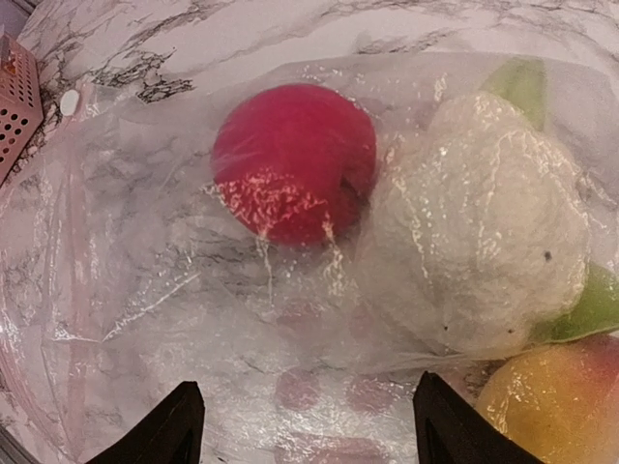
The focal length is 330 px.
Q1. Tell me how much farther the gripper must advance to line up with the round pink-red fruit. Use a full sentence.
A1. For the fingertips to be even with the round pink-red fruit, the arm must advance 0.065 meters.

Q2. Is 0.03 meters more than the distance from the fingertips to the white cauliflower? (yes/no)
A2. no

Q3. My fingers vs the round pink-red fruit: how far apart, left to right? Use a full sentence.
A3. Compared with the fingertips, the round pink-red fruit sits off to the side by 0.007 meters left.

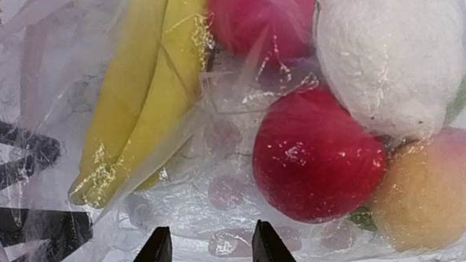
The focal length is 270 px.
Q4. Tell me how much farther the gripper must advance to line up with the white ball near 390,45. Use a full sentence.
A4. For the fingertips to be even with the white ball near 390,45, the arm must advance 0.047 meters.

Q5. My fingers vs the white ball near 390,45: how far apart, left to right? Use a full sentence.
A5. Compared with the fingertips, the white ball near 390,45 sits off to the side by 0.086 meters right.

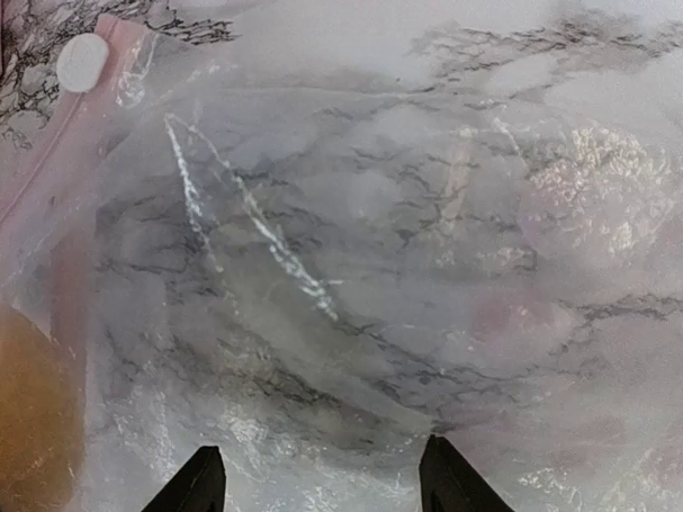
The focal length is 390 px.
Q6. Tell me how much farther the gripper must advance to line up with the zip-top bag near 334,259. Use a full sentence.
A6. For the fingertips to be even with the zip-top bag near 334,259, the arm must advance 0.049 meters.

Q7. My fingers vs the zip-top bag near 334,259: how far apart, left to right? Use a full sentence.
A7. Compared with the fingertips, the zip-top bag near 334,259 sits off to the side by 0.004 meters right.

